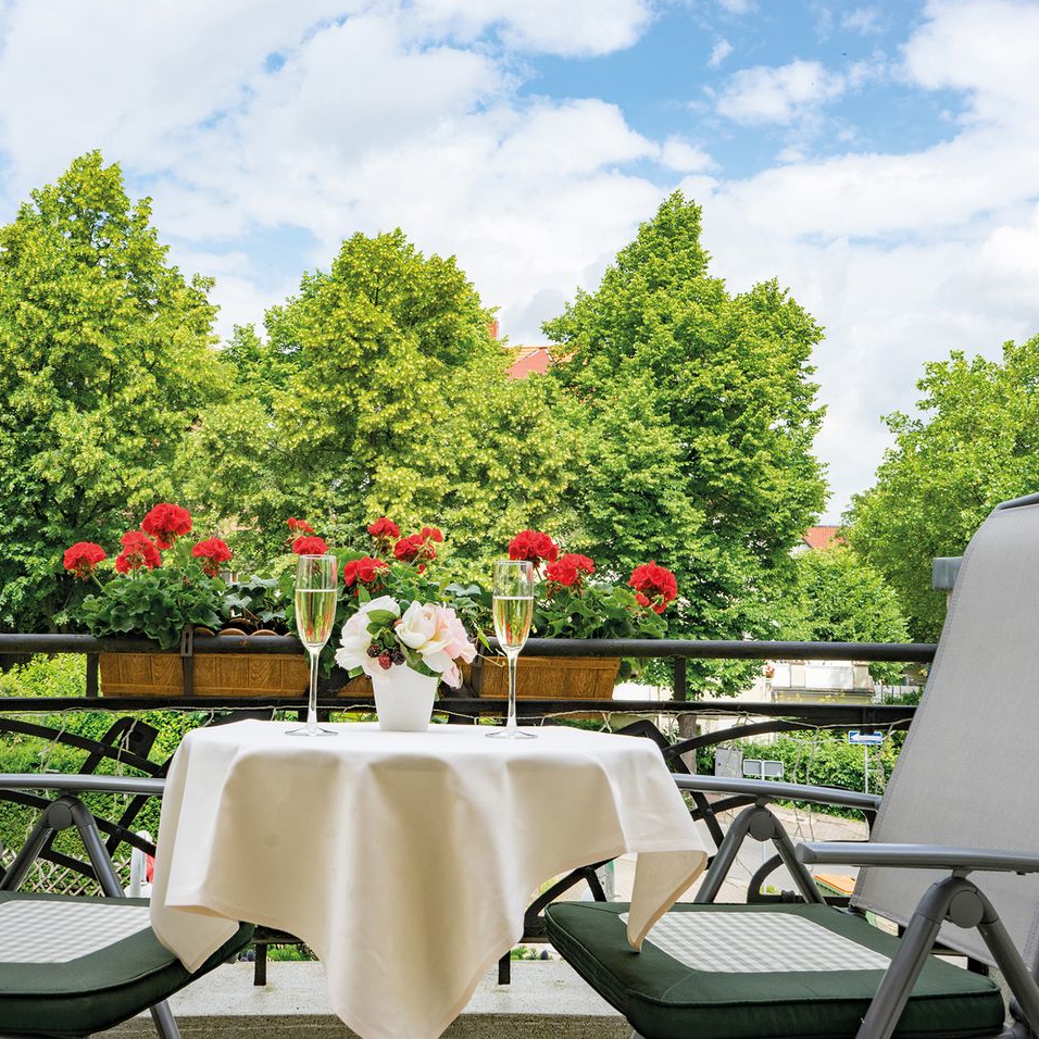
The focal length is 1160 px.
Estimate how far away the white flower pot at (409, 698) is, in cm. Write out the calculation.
Endpoints: (372, 685), (439, 685)
True size ≈ 9.7 cm
Size in the image = 439 - 372 = 67 px
Depth = focal length * true size / size in the image = 1160 * 9.7 / 67 = 167.9 cm
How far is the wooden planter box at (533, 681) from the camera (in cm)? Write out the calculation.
Endpoints: (464, 675), (618, 675)
True size ≈ 35.9 cm
Size in the image = 618 - 464 = 154 px
Depth = focal length * true size / size in the image = 1160 * 35.9 / 154 = 270.4 cm
